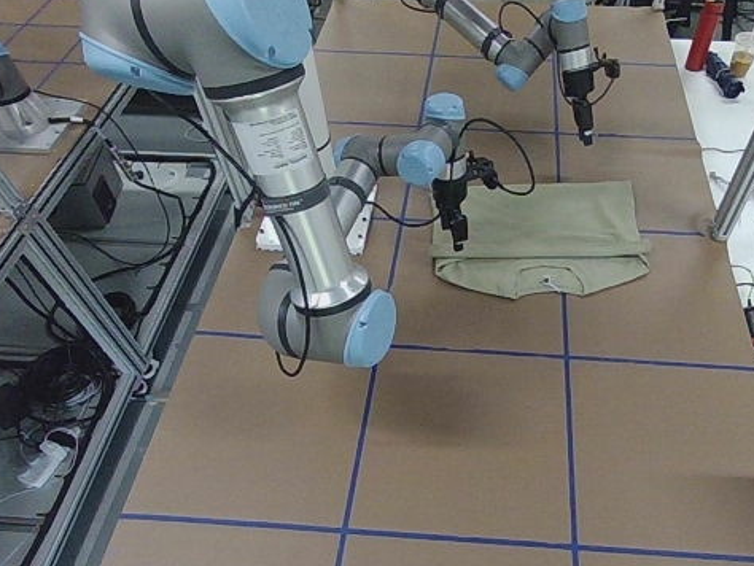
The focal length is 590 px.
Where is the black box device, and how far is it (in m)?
(94, 197), 2.419 m
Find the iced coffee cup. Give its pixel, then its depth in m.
(746, 46), 2.018 m
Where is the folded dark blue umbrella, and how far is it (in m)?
(716, 69), 2.030 m
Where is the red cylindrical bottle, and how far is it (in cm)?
(708, 21), 194.5 cm
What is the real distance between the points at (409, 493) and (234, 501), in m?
0.313
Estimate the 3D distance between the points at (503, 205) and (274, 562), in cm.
99.1
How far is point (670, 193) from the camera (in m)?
1.548
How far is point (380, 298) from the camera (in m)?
0.844
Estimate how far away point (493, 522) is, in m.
1.030
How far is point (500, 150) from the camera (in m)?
1.658
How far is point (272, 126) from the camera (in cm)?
66.8
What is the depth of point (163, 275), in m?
2.329
